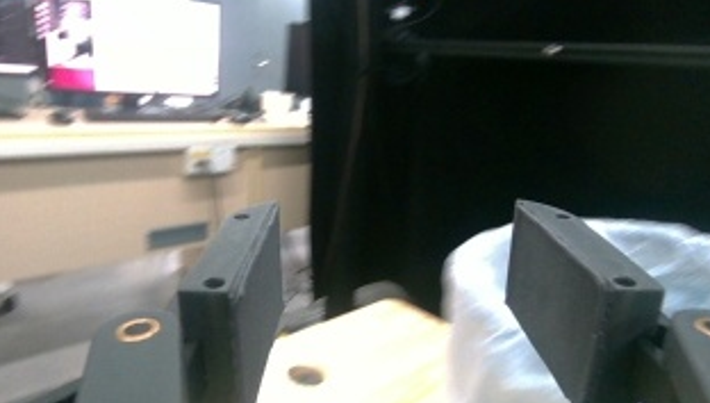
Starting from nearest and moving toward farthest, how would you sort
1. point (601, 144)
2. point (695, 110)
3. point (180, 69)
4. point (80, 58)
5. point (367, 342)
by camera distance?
point (367, 342)
point (695, 110)
point (601, 144)
point (80, 58)
point (180, 69)

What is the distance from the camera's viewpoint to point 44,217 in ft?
4.422

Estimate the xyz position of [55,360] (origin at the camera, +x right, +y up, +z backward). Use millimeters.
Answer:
(-952, -507, -1526)

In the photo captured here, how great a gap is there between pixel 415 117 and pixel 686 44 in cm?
77.9

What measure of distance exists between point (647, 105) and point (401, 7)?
31.72 inches

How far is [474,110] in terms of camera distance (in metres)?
1.483

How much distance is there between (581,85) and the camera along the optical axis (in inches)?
48.62

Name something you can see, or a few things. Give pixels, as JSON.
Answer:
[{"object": "bag", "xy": [549, 395]}]

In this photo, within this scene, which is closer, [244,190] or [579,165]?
[579,165]

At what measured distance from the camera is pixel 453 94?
1.528 m

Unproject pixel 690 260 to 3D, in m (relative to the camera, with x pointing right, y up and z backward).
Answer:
(0.213, -0.038, -0.315)

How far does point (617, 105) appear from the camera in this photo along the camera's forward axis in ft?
3.868

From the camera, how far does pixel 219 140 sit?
65.07 inches

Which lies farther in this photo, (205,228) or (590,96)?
(205,228)

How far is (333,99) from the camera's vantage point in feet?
5.264

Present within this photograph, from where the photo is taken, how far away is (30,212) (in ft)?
4.338

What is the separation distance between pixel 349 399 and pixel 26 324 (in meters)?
1.651

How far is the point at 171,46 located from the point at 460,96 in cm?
107.8
